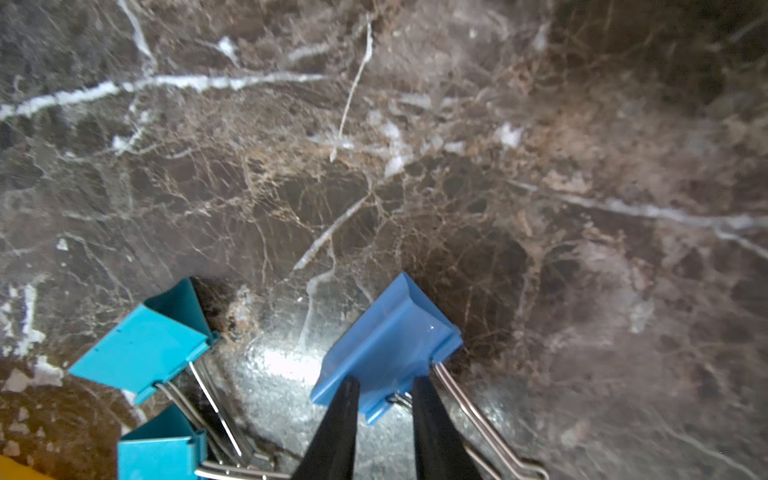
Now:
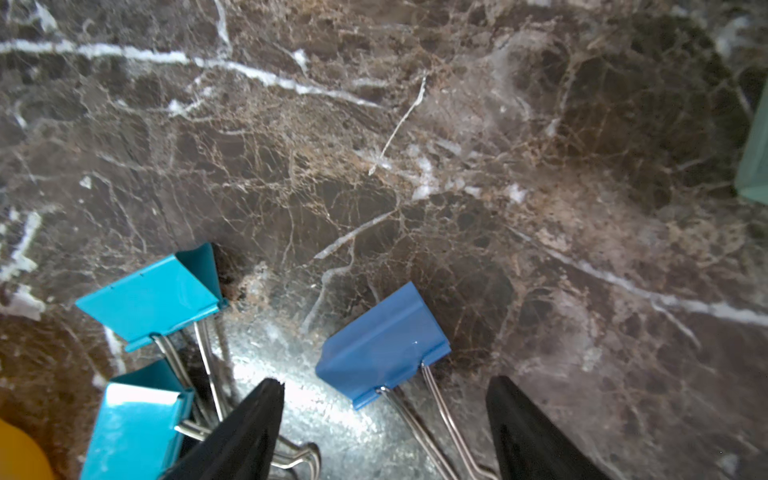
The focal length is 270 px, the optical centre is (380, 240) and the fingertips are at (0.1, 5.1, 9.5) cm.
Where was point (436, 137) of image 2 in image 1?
[398, 94]
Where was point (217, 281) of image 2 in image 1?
[203, 316]
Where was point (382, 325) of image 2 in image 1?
[379, 327]
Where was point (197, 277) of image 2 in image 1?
[175, 318]
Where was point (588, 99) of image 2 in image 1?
out of view
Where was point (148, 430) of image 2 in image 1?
[169, 478]
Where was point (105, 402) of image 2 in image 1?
[121, 460]
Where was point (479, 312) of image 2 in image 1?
[489, 289]
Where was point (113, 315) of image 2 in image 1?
[109, 374]
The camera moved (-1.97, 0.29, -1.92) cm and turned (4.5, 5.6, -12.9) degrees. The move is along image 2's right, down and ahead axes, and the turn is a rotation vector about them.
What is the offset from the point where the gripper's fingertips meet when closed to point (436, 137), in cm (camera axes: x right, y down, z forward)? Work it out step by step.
Match in image 1: (398, 94)
Lens distortion: small
Without the rotation = (398, 94) rotated by (-4.5, -5.6, 12.9) degrees = (400, 125)
Parallax in x = 400 - 436 = -36 px
Pixels from centre = 400 - 380 = 20 px
Depth = (focal length * move right - pixels from centre * move ahead) / parallax = (270 * (-1.97) - 20 * (-1.92)) / (-36) = (-531.9 - (-38.4)) / (-36) = -493.5 / (-36) = 13.7 cm
Right of the camera: about 2.9 cm
Down from the camera: about -4.9 cm
From the fingertips = (right, down, depth) - fingertips = (2.9, -4.9, 13.7) - (0.1, 5.1, 9.5) = (2.8, -10.0, 4.2) cm
Between the fingers? no
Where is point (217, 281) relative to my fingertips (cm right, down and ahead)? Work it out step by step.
Match in image 1: (203, 316)
Lens distortion: small
Without the rotation = (203, 316) rotated by (-4.5, -5.6, 12.9) degrees = (142, 297)
Parallax in x = 142 - 217 = -75 px
Pixels from centre = 142 - 380 = -238 px
Depth = (focal length * move right - pixels from centre * move ahead) / parallax = (270 * (-1.97) - (-238) * (-1.92)) / (-75) = (-531.9 - 456.96) / (-75) = -988.86 / (-75) = 13.2 cm
Right of the camera = (x - centre x) * depth / focal length = (217 - 380) * 13.2 / 270 = -8.0 cm
Down from the camera = (y - centre y) * depth / focal length = (281 - 240) * 13.2 / 270 = 2.0 cm
From the fingertips = (right, down, depth) - fingertips = (-8.0, 2.0, 13.2) - (0.1, 5.1, 9.5) = (-8.1, -3.1, 3.7) cm
Between the fingers? no
